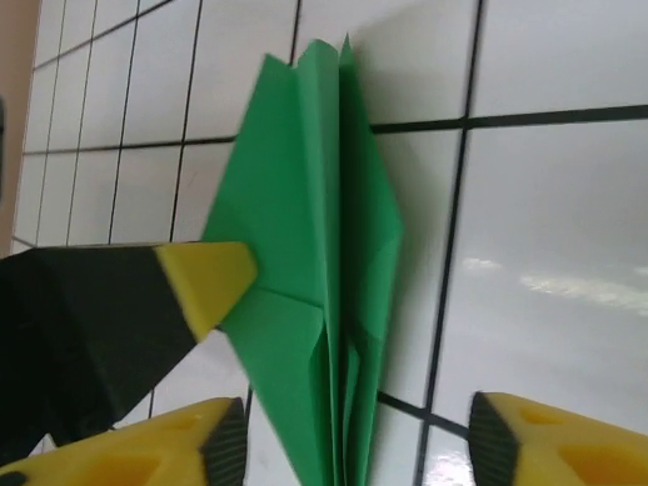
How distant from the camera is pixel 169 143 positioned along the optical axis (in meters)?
0.324

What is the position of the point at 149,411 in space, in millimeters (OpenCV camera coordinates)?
(-110, 107, 316)

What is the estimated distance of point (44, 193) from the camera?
1.731 ft

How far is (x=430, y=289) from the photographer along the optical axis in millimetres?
170

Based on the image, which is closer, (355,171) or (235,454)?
(235,454)

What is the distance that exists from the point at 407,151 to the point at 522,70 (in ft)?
0.158

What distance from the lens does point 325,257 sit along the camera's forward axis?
0.170 m

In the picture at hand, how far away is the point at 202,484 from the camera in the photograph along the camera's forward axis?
7.0 cm

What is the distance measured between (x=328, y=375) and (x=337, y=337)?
0.016 metres

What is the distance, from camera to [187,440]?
73mm

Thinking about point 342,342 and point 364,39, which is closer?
point 342,342

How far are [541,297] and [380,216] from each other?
0.192 ft

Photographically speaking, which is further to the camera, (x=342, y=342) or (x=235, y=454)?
(x=342, y=342)

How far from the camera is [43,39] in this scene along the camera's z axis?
579 mm

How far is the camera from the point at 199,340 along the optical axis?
0.167 meters

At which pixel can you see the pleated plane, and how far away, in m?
[323, 309], 0.176 m

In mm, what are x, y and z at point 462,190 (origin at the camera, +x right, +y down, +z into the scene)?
(46, -18, 163)

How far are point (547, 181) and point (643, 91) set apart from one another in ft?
0.110
